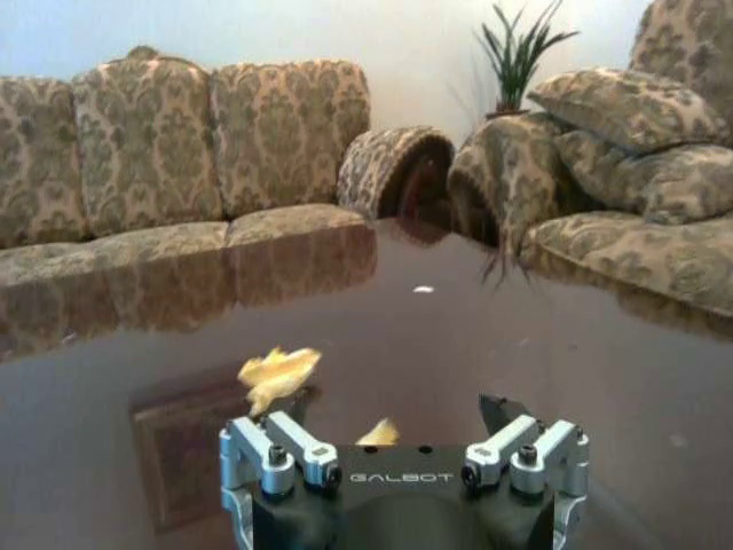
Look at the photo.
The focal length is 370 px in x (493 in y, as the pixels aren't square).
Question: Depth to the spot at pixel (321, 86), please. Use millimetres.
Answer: 1791 millimetres

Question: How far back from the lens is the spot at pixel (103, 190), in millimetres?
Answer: 1552 millimetres

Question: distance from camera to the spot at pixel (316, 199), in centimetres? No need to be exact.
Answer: 180 centimetres

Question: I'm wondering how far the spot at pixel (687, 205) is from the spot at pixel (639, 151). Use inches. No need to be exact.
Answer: 6 inches

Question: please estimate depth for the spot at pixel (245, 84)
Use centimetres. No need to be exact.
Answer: 170 centimetres

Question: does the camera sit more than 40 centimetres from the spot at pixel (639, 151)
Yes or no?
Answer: Yes

